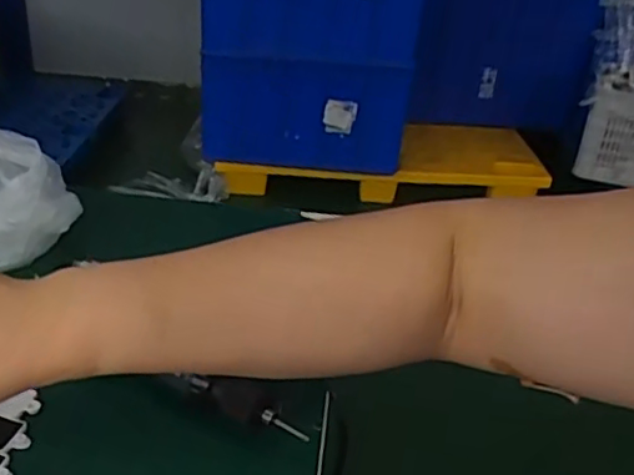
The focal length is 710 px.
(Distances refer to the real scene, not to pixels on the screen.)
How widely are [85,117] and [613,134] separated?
1.705 metres

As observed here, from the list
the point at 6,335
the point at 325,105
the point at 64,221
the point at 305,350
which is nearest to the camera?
the point at 6,335

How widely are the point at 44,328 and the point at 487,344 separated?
21.1 cm

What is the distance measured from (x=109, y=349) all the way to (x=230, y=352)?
5.9cm

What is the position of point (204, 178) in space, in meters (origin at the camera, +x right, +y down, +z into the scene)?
(-0.364, -0.184, 2.251)

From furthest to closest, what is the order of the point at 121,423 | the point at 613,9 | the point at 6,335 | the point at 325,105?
the point at 613,9 → the point at 325,105 → the point at 121,423 → the point at 6,335

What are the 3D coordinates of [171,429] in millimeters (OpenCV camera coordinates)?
(-102, 135, 481)

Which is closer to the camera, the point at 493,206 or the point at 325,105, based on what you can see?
the point at 493,206

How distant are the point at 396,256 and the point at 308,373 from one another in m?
0.077

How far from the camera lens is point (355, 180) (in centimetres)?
233.0

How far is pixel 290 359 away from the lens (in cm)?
35.5

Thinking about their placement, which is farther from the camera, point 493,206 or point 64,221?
point 64,221

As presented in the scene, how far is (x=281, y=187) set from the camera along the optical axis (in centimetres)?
231.0

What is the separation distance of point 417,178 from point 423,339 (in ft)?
6.397

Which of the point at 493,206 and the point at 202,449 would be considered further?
the point at 202,449

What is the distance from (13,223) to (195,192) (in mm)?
1650

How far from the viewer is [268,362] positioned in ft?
1.162

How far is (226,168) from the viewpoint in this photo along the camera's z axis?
2.250 metres

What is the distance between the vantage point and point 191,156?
89.33 inches

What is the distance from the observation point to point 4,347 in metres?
0.296

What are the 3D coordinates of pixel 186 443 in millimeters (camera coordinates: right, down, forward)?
(-91, 144, 479)

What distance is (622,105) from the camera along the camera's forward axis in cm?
228.9

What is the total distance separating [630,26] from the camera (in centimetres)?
262.1
